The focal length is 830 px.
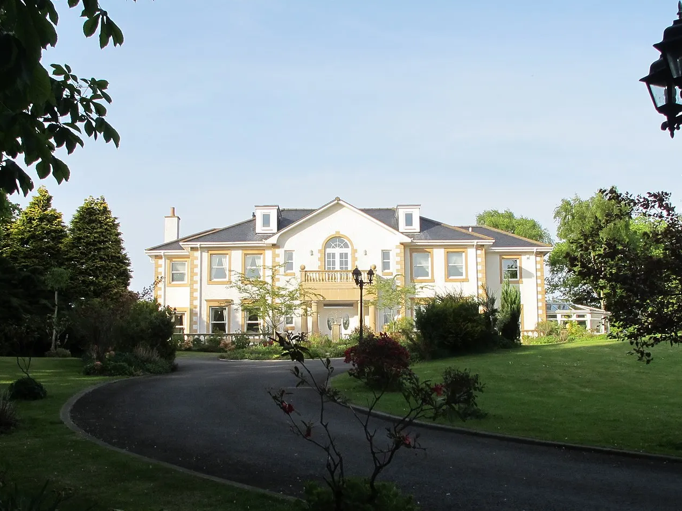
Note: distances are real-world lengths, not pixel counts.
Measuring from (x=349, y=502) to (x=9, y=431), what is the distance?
340 inches

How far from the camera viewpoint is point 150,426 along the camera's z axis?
591 inches

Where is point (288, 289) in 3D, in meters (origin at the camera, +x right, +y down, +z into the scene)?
(-3.14, 2.06, 49.73)

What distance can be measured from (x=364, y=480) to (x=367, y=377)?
1193 cm

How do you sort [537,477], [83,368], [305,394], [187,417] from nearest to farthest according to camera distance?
[537,477] → [187,417] → [305,394] → [83,368]

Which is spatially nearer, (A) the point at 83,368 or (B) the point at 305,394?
(B) the point at 305,394

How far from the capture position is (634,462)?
1244 cm

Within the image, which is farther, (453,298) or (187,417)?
(453,298)

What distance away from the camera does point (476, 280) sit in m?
51.7

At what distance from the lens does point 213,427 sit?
1514cm

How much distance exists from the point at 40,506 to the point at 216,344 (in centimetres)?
4043

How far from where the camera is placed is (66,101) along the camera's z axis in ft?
22.6

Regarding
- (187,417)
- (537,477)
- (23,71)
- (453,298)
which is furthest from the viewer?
(453,298)

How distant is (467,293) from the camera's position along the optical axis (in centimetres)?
5136

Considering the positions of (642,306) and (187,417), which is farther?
(187,417)

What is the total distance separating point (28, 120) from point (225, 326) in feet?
158

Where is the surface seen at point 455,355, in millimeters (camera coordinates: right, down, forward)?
(4242, 3701, 30534)

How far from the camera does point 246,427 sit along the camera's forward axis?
15.3 m

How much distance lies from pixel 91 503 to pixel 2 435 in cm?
685

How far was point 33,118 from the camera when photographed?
17.3 ft

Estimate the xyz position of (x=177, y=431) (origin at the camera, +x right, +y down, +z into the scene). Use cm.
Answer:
(-288, 311, 1449)

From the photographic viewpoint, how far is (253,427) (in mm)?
15199

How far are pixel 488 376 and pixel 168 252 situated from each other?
34.1 metres
